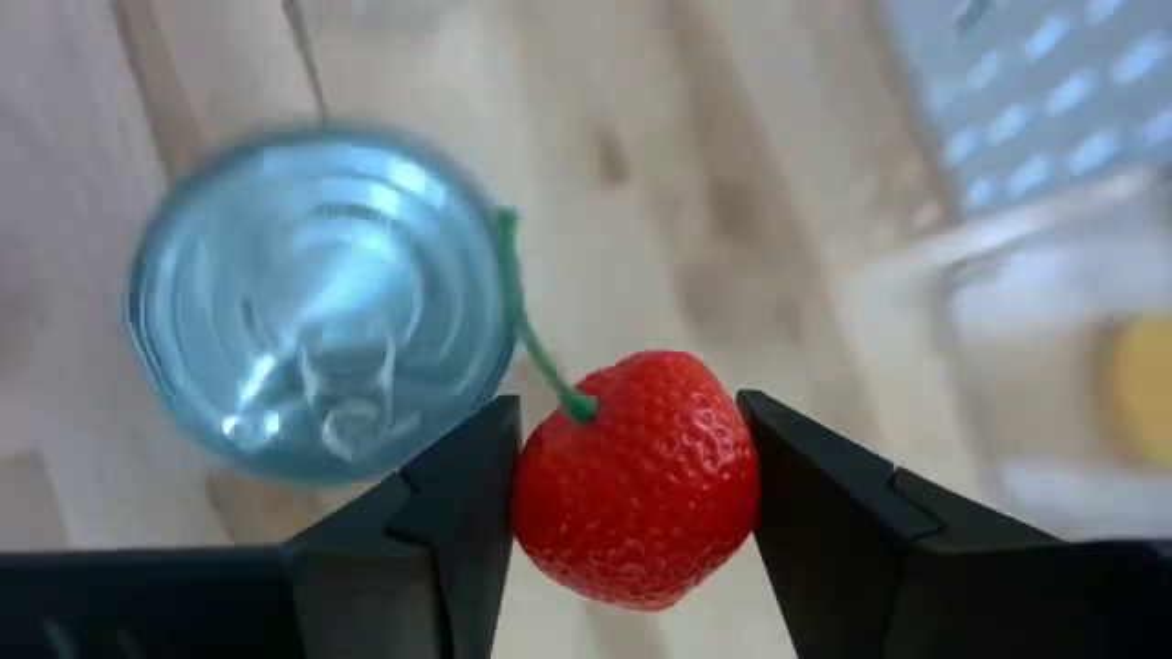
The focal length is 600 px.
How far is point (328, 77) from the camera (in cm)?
17.6
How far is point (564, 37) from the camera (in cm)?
20.0
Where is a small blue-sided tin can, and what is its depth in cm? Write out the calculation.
Position in the image: (315, 297)
Opposite edges: (287, 128), (348, 481)
Span in the image = √((348 − 287)² + (481 − 128)²) = 358 px
Actual span ≈ 8.4 cm
Depth = focal length × actual span / span in the image = 600 × 8.4 / 358 = 14.1 cm
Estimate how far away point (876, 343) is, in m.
0.217
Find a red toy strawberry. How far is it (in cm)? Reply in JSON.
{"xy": [640, 480], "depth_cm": 8.3}
